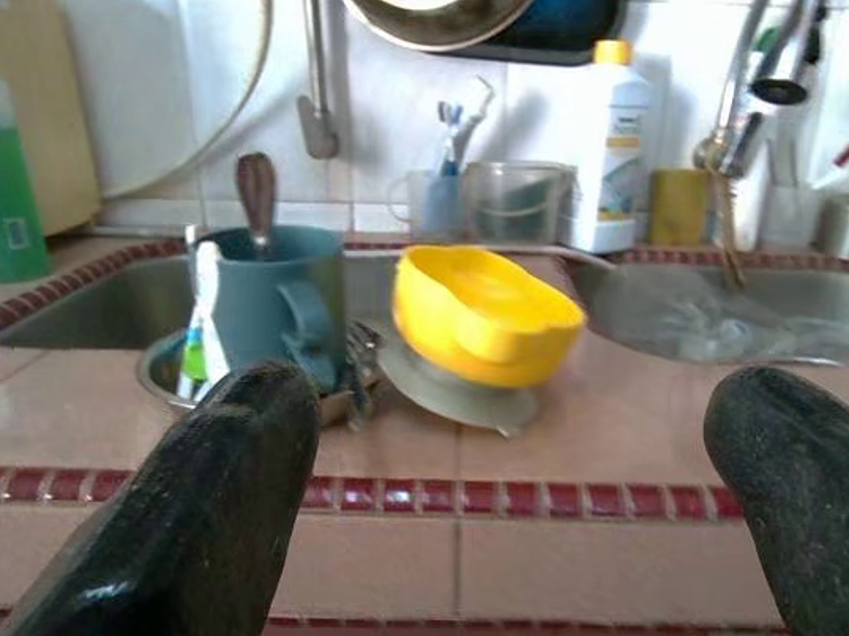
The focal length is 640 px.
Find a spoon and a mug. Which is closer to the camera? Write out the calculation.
Spoon: at (256, 175), depth ≈ 26.3 cm
Mug: at (281, 303), depth ≈ 31.2 cm
Comparison: 26.3 < 31.2
Closer: spoon
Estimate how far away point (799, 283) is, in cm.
75.0
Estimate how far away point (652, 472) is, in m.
0.318
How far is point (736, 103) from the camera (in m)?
0.735
